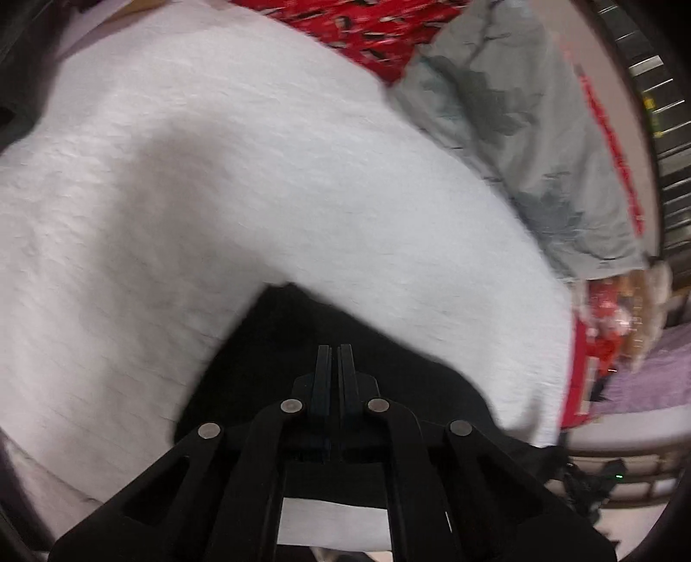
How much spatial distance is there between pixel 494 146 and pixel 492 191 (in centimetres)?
8.3

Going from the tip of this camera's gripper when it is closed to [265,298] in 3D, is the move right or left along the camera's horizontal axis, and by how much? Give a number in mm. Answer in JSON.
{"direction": "left", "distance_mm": 42}

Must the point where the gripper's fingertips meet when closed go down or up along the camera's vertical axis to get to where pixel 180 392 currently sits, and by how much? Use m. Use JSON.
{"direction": "down", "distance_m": 0.027}

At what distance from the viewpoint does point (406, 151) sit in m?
0.265

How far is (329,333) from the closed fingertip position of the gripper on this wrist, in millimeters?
44

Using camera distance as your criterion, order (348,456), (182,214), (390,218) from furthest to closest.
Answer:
(390,218) > (182,214) > (348,456)

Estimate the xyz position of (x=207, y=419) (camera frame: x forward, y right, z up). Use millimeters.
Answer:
(128, -72, -77)

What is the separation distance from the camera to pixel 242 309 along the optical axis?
15.3cm

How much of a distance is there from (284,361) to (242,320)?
0.117 feet

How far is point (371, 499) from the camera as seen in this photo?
0.500 ft

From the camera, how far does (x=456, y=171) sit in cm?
31.4

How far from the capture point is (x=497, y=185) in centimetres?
36.9

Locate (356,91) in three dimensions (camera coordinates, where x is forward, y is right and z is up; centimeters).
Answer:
(26.0, 2.8, 23.1)

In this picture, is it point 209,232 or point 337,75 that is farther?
point 337,75

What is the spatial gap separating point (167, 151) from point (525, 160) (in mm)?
428

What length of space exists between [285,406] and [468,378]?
23.1cm

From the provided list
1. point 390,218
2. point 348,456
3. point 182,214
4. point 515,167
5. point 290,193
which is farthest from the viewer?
point 515,167

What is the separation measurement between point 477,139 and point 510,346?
29.7cm

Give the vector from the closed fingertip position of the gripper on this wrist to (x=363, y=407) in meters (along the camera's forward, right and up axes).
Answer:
(-0.055, 0.010, -0.003)

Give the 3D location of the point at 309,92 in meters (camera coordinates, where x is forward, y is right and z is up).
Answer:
(0.223, -0.024, 0.197)

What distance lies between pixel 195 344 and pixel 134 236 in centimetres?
7.7

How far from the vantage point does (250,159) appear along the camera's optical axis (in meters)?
0.176

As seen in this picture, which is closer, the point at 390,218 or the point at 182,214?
the point at 182,214

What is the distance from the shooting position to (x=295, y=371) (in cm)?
15.6

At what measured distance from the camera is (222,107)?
174mm

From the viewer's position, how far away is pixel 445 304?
0.237m

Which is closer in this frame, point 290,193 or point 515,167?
point 290,193
